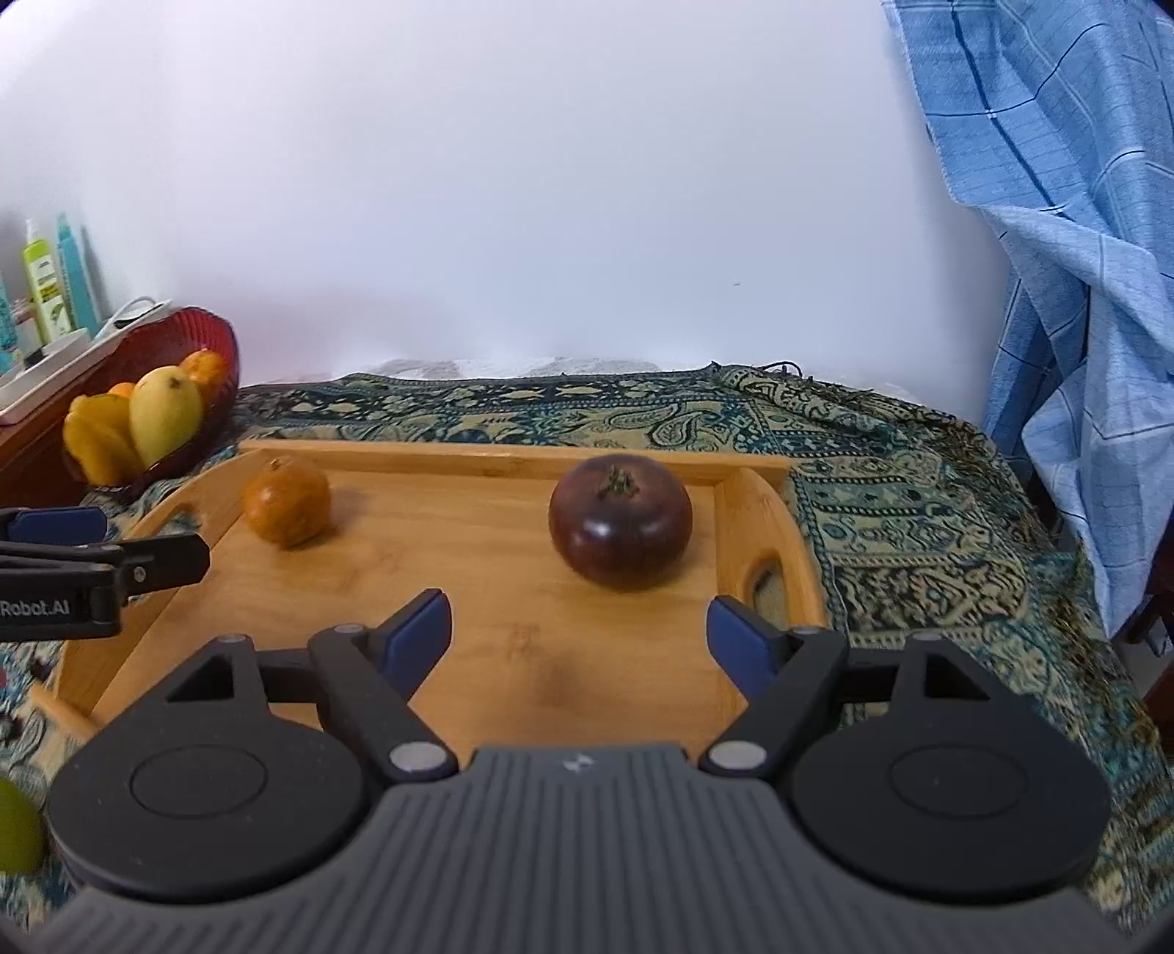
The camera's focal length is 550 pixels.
To be at the yellow mango, must the wooden tray located at (x=514, y=661) go farther from the camera or closer to it? farther
Which way, left or right, should the red ribbed bowl located at (x=221, y=346) be dragged across the image to reach the dark purple round fruit located at (x=621, y=519)? right
Answer farther or closer: relative to the camera, which way must the red ribbed bowl located at (x=221, y=346) move to reach the dark purple round fruit located at (x=621, y=519)? closer
Left or right: which way does the dark purple round fruit located at (x=621, y=519) travel to reach the yellow mango in this shot? left
Seen from the wrist camera, is moving the orange round fruit located at (x=287, y=501) toward the dark purple round fruit located at (x=621, y=519) a move to the right or to the left? right
Which way, left or right, should the orange round fruit located at (x=287, y=501) be dragged across the image to reach the wooden tray located at (x=514, y=661)? right
Do you think the dark purple round fruit located at (x=621, y=519) is too wide for the gripper fingers if they open to 3 cm? yes
To reach the orange round fruit located at (x=287, y=501) in this image, which way should the wooden tray located at (x=514, y=661) go vertically? up
